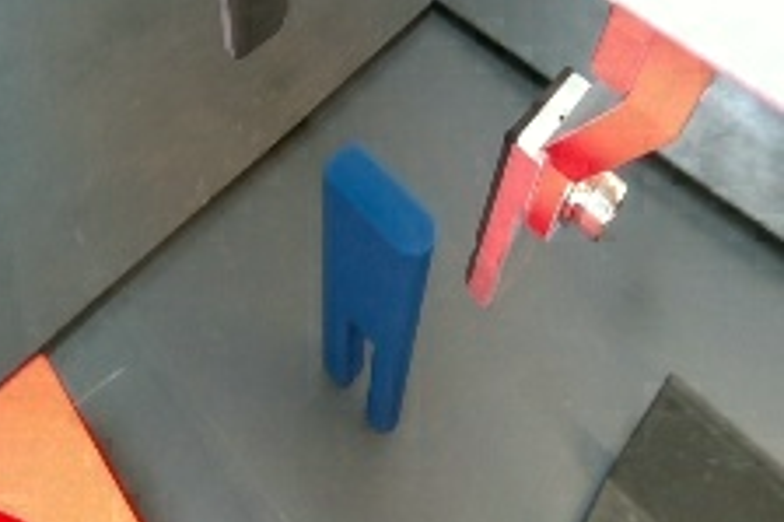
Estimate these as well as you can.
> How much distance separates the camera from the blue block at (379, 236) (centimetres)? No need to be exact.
17 centimetres
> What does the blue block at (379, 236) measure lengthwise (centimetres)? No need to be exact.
10 centimetres
